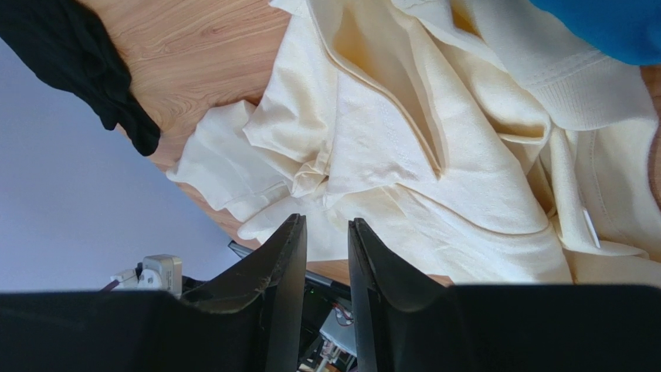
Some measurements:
The cloth at [53, 31] closer than 100 cm to the fingertips? True or false?
True
